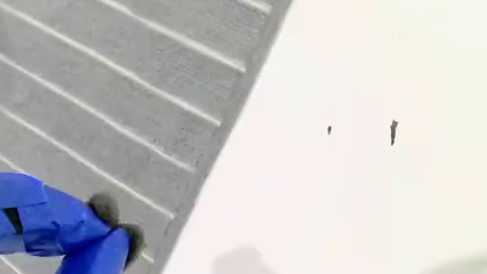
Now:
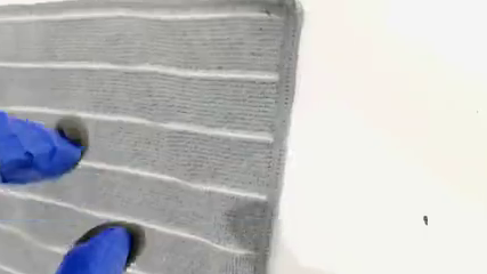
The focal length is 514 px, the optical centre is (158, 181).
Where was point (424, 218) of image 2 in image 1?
[329, 128]
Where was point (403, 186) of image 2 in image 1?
[319, 97]
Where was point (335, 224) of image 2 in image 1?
[254, 122]
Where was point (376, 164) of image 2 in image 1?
[303, 73]
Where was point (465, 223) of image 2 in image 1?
[362, 139]
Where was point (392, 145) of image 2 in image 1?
[321, 58]
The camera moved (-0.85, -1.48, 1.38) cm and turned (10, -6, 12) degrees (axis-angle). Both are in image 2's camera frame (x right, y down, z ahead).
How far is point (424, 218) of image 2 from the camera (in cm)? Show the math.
In image 1: (329, 128)
Lens distortion: small
Without the rotation = (329, 128) rotated by (-10, 6, -12) degrees = (383, 176)
Shift in y = 176 − 218 = -42 px
Pixels from centre = 176 − 181 = -5 px
Depth = (focal length × move down − pixels from centre × move ahead) ÷ shift = (514 × (-1.48) − (-5) × 1.38) ÷ (-42) = (-760.72 − (-6.9)) ÷ (-42) = -753.82 ÷ (-42) = 17.9 cm
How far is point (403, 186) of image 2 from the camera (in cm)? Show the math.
In image 1: (319, 97)
Lens distortion: small
Without the rotation = (319, 97) rotated by (-10, 6, -12) degrees = (364, 148)
Shift in x = 364 − 403 = -39 px
Pixels from centre = 364 − 158 = 206 px
Depth = (focal length × move right − pixels from centre × move ahead) ÷ shift = (514 × (-0.85) − 206 × 1.38) ÷ (-39) = (-436.9 − 284.28) ÷ (-39) = -721.18 ÷ (-39) = 18.5 cm
